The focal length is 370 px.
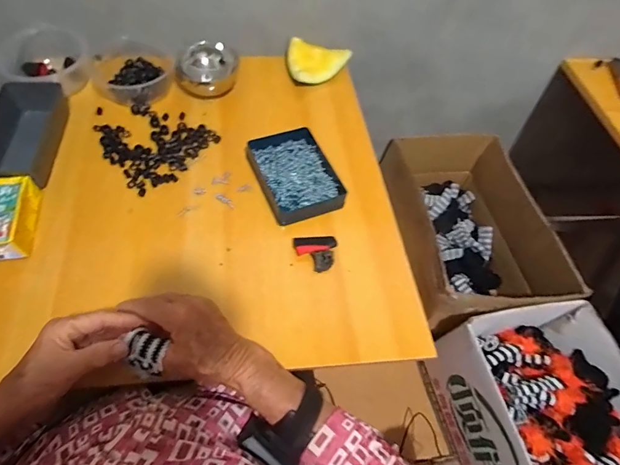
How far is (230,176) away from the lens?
1.827 ft

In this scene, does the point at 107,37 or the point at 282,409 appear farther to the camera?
the point at 107,37

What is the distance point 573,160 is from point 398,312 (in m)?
0.878

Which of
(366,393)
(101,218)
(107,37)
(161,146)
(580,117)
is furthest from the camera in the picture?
(366,393)

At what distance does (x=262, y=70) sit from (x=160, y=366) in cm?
55.8

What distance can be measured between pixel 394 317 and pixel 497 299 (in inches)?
16.47

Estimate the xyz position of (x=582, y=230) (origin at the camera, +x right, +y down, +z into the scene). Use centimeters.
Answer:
(68.4, -0.4, 101.7)

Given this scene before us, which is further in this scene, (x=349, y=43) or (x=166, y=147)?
(x=349, y=43)

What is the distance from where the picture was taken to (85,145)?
53.9 centimetres

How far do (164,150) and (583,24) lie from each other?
2.795 feet

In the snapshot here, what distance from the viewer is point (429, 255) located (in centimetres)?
81.5

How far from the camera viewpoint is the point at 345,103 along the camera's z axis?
2.272ft

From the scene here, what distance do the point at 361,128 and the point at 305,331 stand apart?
390 mm

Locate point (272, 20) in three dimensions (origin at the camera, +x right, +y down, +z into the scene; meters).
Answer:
(-0.071, -0.381, 0.660)

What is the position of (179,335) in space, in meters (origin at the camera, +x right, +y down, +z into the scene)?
(-0.128, 0.100, 0.347)

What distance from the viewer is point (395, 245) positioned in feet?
1.710

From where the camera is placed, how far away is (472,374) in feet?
2.450

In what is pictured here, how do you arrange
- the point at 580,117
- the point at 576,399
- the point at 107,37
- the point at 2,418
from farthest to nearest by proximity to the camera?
the point at 580,117, the point at 576,399, the point at 107,37, the point at 2,418

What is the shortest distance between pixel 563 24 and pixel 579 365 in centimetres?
66.7

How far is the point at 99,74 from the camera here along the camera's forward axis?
628 mm

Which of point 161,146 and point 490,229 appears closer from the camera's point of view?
point 161,146

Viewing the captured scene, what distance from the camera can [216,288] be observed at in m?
0.471

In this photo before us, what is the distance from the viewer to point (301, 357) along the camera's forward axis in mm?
437
